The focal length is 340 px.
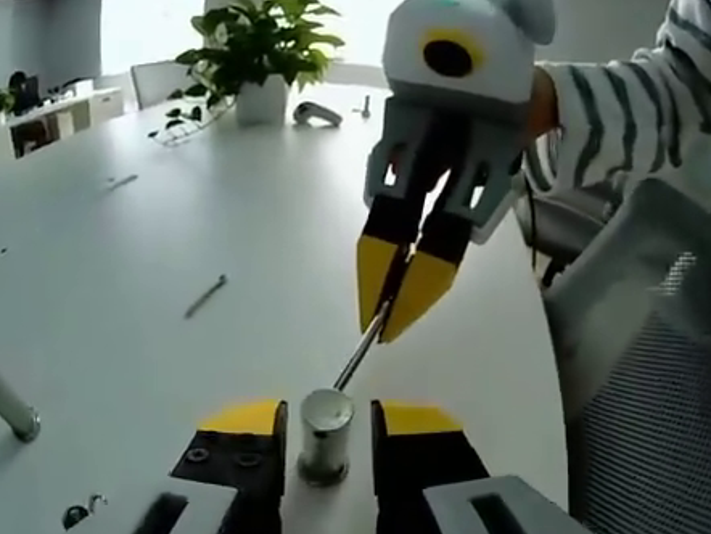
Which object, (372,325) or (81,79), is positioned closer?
(372,325)

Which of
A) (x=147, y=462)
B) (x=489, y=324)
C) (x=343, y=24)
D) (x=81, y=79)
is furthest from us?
(x=81, y=79)

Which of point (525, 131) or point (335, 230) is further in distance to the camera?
point (335, 230)

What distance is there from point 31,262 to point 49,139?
3.672m

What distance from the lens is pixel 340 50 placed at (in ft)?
6.899

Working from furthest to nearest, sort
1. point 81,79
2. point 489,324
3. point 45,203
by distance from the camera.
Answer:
point 81,79
point 45,203
point 489,324

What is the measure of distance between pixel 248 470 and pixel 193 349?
163 millimetres

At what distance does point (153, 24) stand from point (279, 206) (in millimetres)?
3530

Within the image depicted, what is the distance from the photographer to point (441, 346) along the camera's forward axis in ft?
0.781

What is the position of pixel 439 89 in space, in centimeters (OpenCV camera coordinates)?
(4.3, -8.5, 14.6)

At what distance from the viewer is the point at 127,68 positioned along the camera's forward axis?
258.4 cm

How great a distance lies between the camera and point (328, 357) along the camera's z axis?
220 millimetres

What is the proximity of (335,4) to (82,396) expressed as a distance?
8.673ft

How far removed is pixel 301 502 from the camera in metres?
0.138

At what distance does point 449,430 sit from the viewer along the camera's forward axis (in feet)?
0.294

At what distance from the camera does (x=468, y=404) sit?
198 mm

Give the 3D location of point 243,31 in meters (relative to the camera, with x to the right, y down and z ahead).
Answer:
(-0.252, -0.558, 0.631)

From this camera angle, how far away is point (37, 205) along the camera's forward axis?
0.348 meters

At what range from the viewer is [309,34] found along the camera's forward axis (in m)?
0.651

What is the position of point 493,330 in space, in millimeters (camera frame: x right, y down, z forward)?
(112, 52, 257)

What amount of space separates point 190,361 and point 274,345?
0.059m

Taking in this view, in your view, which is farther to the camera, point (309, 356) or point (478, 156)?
point (309, 356)

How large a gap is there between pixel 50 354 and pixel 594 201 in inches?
70.68
